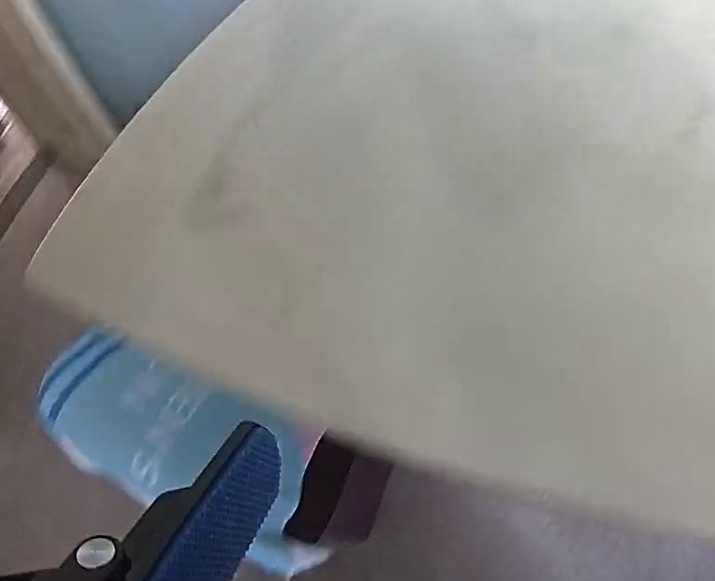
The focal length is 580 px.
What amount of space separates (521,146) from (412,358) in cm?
14.2

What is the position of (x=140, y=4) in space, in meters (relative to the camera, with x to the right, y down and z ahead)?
(-0.549, -0.646, 1.162)

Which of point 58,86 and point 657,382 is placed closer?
point 657,382

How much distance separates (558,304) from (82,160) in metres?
1.963

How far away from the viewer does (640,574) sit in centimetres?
75.8

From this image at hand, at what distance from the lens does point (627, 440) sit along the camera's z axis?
0.213 metres

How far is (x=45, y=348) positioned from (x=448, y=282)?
157.8 centimetres

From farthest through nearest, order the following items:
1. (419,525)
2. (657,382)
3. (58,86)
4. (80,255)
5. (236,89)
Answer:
1. (58,86)
2. (419,525)
3. (236,89)
4. (80,255)
5. (657,382)

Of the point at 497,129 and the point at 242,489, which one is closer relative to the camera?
the point at 242,489

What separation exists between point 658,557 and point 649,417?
2.458 feet

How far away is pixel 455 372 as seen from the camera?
256 millimetres

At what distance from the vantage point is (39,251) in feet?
1.385

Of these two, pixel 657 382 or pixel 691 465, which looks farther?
pixel 657 382

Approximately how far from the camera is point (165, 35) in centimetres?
121.8

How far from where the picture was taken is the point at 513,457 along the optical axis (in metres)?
0.227

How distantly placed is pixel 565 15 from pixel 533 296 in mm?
245

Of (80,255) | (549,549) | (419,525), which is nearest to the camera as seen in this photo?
(80,255)

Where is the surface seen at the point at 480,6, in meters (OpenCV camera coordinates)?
(0.087, -0.226, 0.407)

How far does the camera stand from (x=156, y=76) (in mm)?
1383

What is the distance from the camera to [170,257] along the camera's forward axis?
0.360m

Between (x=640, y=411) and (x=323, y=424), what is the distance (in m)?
0.144

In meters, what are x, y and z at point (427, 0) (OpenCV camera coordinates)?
(0.047, -0.241, 0.433)

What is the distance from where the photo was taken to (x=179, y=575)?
80 mm
